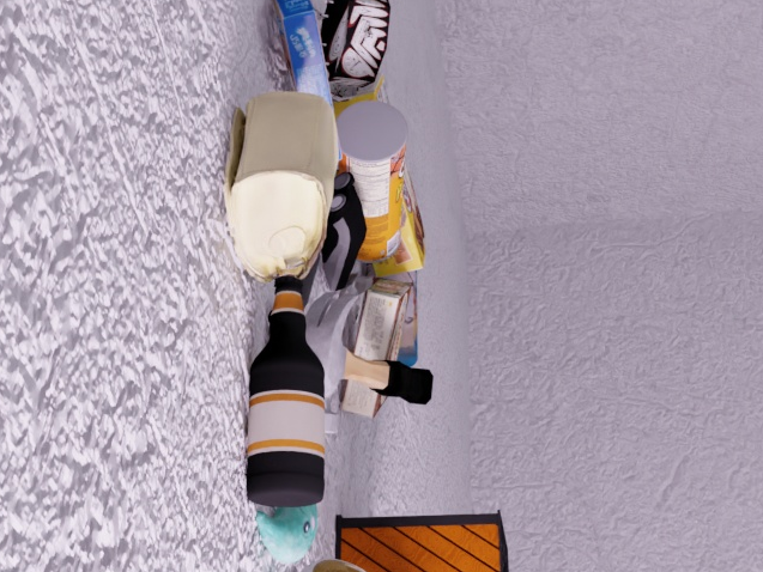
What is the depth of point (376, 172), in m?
1.162
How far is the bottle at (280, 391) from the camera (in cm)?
85.7
